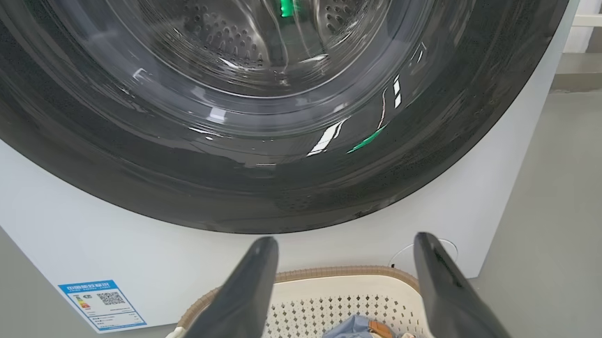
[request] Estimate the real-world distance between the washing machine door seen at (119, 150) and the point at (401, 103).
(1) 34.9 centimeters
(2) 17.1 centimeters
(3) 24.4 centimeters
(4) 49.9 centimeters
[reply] (3)
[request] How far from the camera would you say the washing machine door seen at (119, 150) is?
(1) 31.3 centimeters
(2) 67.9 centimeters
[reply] (1)
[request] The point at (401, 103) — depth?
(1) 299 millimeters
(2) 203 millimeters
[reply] (1)
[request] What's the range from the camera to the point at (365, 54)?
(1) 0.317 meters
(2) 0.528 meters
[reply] (1)
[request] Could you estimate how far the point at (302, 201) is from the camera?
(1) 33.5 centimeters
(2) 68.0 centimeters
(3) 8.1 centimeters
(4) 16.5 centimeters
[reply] (1)
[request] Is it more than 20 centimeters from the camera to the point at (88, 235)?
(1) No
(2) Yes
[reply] (2)
